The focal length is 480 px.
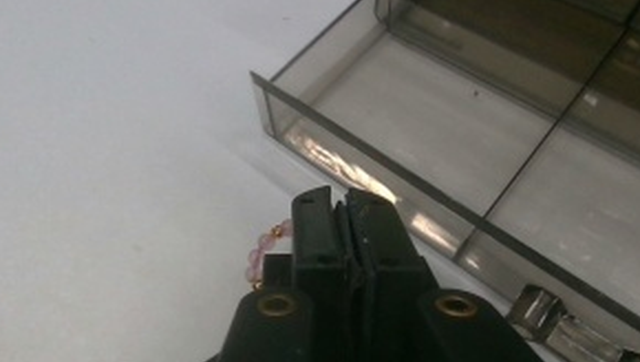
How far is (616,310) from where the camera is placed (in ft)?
0.354

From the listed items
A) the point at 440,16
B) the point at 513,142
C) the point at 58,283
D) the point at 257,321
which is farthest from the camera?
the point at 440,16

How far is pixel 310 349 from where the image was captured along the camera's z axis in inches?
2.37

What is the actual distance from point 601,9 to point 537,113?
0.128ft

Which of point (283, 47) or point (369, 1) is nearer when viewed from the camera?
point (369, 1)

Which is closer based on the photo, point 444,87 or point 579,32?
point 579,32

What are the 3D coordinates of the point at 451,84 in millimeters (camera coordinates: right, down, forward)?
(48, -35, 180)

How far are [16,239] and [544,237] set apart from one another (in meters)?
0.168

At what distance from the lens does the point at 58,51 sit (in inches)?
7.72

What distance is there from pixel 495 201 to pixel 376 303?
9.4 centimetres

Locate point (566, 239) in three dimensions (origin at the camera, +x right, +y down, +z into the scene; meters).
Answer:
(0.074, 0.018, 0.149)

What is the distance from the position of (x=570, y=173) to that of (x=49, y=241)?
6.72 inches

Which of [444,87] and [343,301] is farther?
[444,87]

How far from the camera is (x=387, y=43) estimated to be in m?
0.191

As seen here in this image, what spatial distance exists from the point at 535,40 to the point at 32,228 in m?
0.181

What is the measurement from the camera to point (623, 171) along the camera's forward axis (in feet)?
0.525

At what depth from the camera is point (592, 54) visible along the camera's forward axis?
0.155 meters

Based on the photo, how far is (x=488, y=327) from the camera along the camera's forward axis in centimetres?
6.5

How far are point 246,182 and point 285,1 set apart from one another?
0.092m

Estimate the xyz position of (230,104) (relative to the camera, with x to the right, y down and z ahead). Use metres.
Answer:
(-0.034, -0.028, 0.179)

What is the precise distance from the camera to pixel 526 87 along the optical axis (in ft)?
0.580

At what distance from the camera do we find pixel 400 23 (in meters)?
0.194

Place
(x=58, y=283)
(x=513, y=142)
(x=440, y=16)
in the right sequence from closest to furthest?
(x=58, y=283)
(x=513, y=142)
(x=440, y=16)
